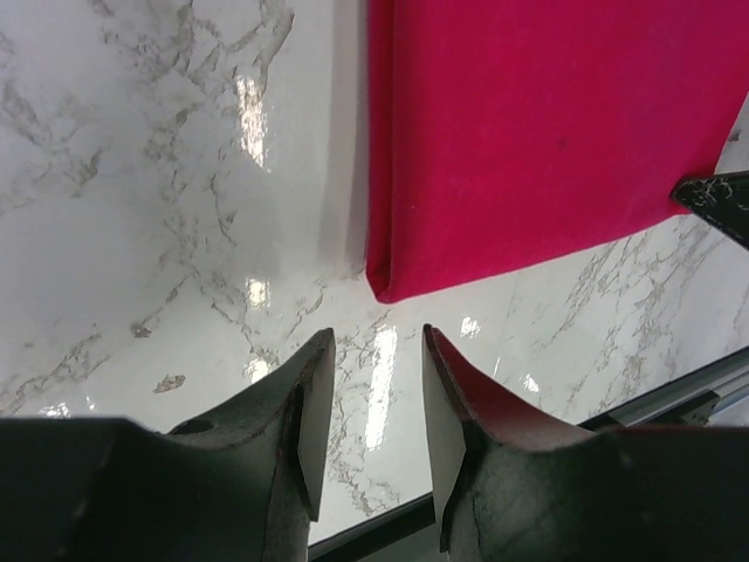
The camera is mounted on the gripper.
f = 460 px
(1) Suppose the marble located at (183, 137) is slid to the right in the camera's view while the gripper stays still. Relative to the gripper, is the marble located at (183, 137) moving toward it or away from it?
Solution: toward it
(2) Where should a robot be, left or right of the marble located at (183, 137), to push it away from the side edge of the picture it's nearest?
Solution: left
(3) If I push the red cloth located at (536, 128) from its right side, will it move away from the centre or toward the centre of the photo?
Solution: toward the centre
